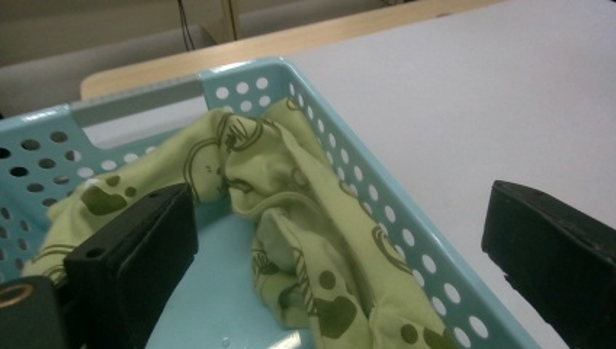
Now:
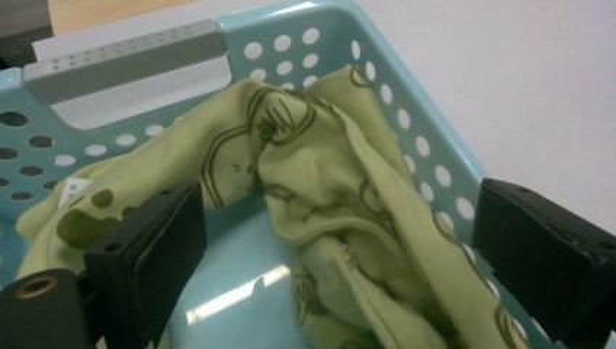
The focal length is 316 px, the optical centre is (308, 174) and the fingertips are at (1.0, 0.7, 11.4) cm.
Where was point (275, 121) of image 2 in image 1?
[234, 133]
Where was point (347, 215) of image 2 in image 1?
[284, 191]
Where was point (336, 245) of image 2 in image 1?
[275, 210]
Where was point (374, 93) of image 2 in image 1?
[303, 114]
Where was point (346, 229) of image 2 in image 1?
[284, 200]
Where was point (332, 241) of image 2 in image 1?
[273, 209]
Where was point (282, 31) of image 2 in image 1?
[241, 79]
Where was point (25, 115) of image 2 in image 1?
[67, 134]
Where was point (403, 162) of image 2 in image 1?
[324, 156]
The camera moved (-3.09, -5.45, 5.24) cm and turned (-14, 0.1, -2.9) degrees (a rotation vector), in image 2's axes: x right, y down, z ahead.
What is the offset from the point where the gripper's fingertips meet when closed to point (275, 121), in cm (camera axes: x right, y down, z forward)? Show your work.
Match in image 1: (234, 133)
Lens distortion: small
Corrected for the turn = (234, 133) rotated by (14, -0.1, 2.9) degrees = (233, 46)
Shift in y = 46 - 121 = -75 px
Pixels from centre = 46 - 174 = -128 px
Depth = (focal length * move down - pixels from centre * move ahead) / shift = (316 * (-5.45) - (-128) * 5.24) / (-75) = (-1722.2 - (-670.72)) / (-75) = -1051.48 / (-75) = 14.0 cm
Right of the camera = (x - centre x) * depth / focal length = (275 - 308) * 14.0 / 316 = -1.5 cm
Down from the camera = (y - centre y) * depth / focal length = (121 - 174) * 14.0 / 316 = -2.3 cm
Offset = (right, down, depth) - fingertips = (-1.5, -2.3, 14.0) - (1.0, 0.7, 11.4) = (-2.5, -3.0, 2.6) cm
If I closed now, would that point be between the fingertips? no
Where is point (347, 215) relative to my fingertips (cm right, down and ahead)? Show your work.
Match in image 1: (284, 191)
Lens distortion: small
Corrected for the turn = (284, 191) rotated by (14, -0.1, 2.9) degrees = (284, 112)
Shift in y = 112 - 215 = -103 px
Pixels from centre = 112 - 174 = -62 px
Depth = (focal length * move down - pixels from centre * move ahead) / shift = (316 * (-5.45) - (-62) * 5.24) / (-103) = (-1722.2 - (-324.88)) / (-103) = -1397.32 / (-103) = 13.6 cm
Right of the camera = (x - centre x) * depth / focal length = (347 - 308) * 13.6 / 316 = 1.7 cm
Down from the camera = (y - centre y) * depth / focal length = (215 - 174) * 13.6 / 316 = 1.8 cm
Offset = (right, down, depth) - fingertips = (1.7, 1.8, 13.6) - (1.0, 0.7, 11.4) = (0.7, 1.1, 2.2) cm
If I closed now, would that point be between the fingertips? no
